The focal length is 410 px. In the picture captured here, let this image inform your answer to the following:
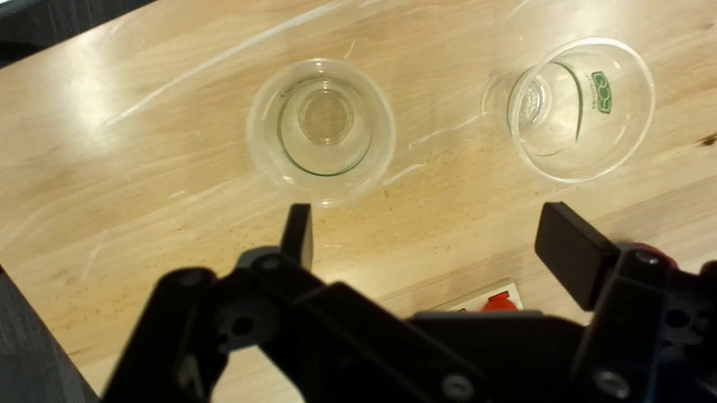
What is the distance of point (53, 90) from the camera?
0.37 m

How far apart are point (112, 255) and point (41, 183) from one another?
3.63 inches

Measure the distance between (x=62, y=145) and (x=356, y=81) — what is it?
0.28m

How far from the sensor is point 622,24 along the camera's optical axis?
364mm

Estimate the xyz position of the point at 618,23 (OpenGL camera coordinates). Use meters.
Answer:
(0.230, 0.159, -0.364)

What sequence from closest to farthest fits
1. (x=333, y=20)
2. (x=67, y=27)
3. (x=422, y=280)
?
(x=333, y=20) < (x=422, y=280) < (x=67, y=27)

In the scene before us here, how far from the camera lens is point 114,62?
36.4 centimetres

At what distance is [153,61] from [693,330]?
406 mm

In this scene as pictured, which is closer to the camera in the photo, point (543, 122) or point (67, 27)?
point (543, 122)

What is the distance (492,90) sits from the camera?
0.37 m

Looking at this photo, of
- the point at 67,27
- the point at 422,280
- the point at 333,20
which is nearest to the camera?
the point at 333,20

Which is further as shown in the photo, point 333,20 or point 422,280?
point 422,280

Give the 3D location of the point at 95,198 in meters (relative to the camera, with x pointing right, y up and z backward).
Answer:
(-0.251, 0.004, -0.392)

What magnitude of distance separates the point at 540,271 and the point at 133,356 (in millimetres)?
411

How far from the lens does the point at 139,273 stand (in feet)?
1.35

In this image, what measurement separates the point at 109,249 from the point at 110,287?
1.60 inches

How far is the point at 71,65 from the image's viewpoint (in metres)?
0.36

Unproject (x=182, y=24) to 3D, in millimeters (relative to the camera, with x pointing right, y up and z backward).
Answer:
(-154, 156, -359)

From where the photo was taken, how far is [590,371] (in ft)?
0.23

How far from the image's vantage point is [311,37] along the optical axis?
363 mm

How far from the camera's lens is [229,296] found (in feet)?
0.35

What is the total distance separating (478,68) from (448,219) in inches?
5.62
